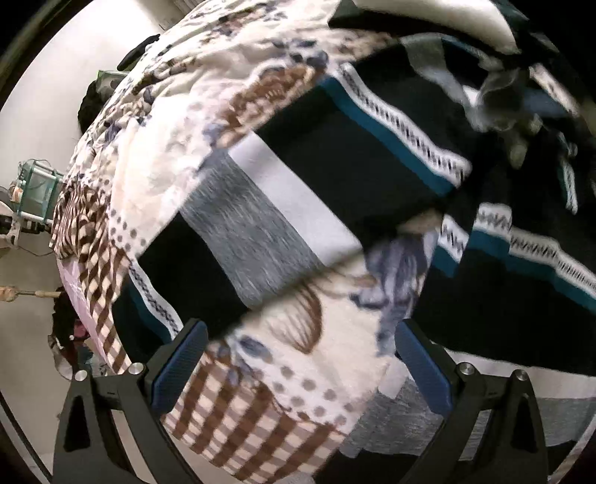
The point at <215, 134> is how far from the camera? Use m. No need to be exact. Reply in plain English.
The distance between the lens and the point at <215, 134> is 0.23 m.
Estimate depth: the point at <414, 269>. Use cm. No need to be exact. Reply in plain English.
From where the picture was taken, the point at <414, 269> is about 16 cm away.
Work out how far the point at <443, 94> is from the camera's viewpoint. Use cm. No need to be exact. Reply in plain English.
Relative to the camera, the point at <443, 94> sits at a depth of 16 cm.
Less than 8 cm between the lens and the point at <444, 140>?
No
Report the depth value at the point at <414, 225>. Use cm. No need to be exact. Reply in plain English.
The point at <414, 225> is at a depth of 16 cm.
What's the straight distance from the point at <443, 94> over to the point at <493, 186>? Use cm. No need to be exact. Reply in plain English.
In the real scene, the point at <443, 94> and the point at <493, 186> are separated by 11 cm, point to point.
